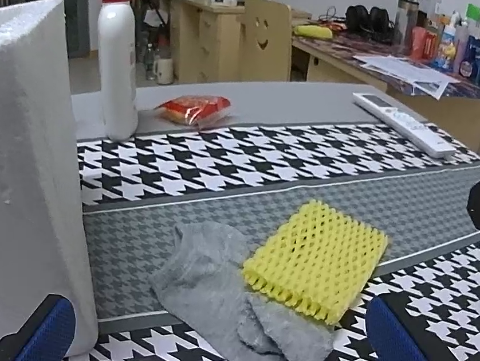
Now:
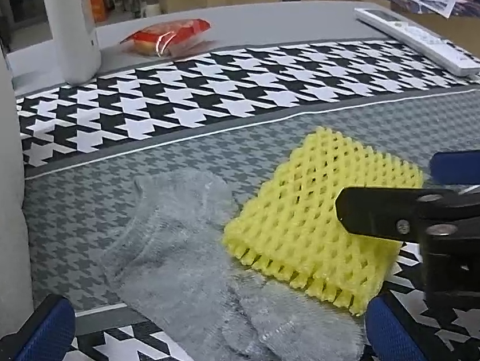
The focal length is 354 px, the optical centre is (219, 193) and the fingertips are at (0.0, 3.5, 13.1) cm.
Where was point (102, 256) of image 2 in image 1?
[152, 277]
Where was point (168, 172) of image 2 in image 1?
[197, 223]
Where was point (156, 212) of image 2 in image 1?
[193, 249]
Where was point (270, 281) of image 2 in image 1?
[271, 301]
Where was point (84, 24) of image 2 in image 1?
[130, 92]
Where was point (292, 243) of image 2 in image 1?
[288, 276]
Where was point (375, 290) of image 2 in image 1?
[343, 309]
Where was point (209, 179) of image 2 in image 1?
[231, 230]
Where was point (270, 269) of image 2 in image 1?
[272, 293]
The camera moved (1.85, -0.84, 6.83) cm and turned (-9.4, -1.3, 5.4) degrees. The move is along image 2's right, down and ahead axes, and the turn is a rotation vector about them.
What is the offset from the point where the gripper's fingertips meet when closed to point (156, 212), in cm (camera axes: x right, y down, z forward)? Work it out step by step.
Same point in image 1: (193, 249)
Lens distortion: small
Corrected for the turn = (193, 249) rotated by (9.4, 1.3, -5.4) degrees = (204, 192)
Parallax in x = 204 - 156 = 48 px
Pixels from centre = 204 - 219 = -15 px
Depth = (focal length * move right - pixels from centre * move ahead) / parallax = (354 * 1.85 - (-15) * 6.83) / 48 = (654.9 - (-102.45)) / 48 = 757.35 / 48 = 15.8 cm
Right of the camera = (x - centre x) * depth / focal length = (156 - 219) * 15.8 / 354 = -2.8 cm
Down from the camera = (y - centre y) * depth / focal length = (212 - 193) * 15.8 / 354 = 0.8 cm
From the fingertips = (right, down, depth) - fingertips = (-2.8, 0.8, 15.8) - (0.0, 3.5, 13.1) = (-2.8, -2.7, 2.7) cm
If I closed now, would that point be between the fingertips? no
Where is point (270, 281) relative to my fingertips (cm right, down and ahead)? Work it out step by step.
Same point in image 1: (271, 301)
Lens distortion: small
Corrected for the turn = (271, 301) rotated by (9.4, 1.3, -5.4) degrees = (284, 235)
Parallax in y = 235 - 281 = -46 px
Pixels from centre = 235 - 193 = 42 px
Depth = (focal length * move down - pixels from centre * move ahead) / parallax = (354 * (-0.84) - 42 * 6.83) / (-46) = (-297.36 - 286.86) / (-46) = -584.22 / (-46) = 12.7 cm
Right of the camera = (x - centre x) * depth / focal length = (270 - 219) * 12.7 / 354 = 1.8 cm
Down from the camera = (y - centre y) * depth / focal length = (281 - 193) * 12.7 / 354 = 3.2 cm
From the fingertips = (right, down, depth) - fingertips = (1.8, 3.2, 12.7) - (0.0, 3.5, 13.1) = (1.8, -0.3, -0.4) cm
If I closed now, would that point be between the fingertips? yes
